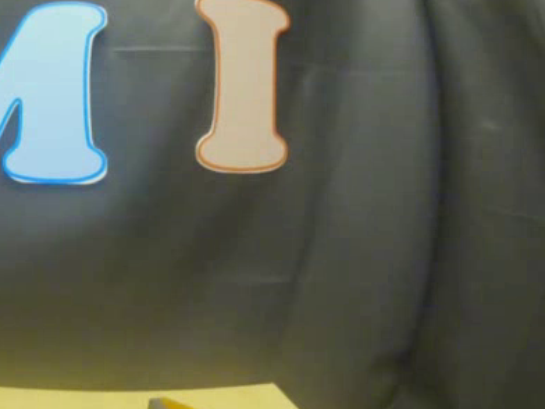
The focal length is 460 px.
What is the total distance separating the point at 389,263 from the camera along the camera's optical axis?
734 mm

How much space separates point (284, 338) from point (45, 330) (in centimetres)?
38.2

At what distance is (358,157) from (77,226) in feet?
1.457

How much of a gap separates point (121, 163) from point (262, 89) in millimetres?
239

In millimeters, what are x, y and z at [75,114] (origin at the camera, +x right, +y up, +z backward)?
(-258, 141, -551)

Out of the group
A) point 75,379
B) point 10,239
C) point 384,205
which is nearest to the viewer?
point 10,239

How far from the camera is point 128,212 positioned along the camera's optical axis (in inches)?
23.36

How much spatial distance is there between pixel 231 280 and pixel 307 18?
1.576 ft

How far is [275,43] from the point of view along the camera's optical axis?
25.88 inches

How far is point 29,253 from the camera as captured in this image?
21.84 inches

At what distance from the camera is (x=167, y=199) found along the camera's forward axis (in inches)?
24.05

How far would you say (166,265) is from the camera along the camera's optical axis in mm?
625

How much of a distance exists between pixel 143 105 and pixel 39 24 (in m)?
0.208

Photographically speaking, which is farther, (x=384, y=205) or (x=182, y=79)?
(x=384, y=205)

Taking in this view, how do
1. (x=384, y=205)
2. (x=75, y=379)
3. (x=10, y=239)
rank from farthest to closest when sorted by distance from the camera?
(x=384, y=205), (x=75, y=379), (x=10, y=239)

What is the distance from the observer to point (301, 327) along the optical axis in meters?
0.706

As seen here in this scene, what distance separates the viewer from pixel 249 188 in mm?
653

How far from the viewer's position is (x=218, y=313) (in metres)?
0.669

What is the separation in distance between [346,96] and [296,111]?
0.097 m

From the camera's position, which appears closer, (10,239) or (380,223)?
(10,239)

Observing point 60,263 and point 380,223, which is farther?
point 380,223

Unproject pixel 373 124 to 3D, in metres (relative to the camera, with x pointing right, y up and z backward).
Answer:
(0.174, 0.138, -0.708)

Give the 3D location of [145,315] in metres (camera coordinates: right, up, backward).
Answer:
(-0.181, -0.186, -0.627)
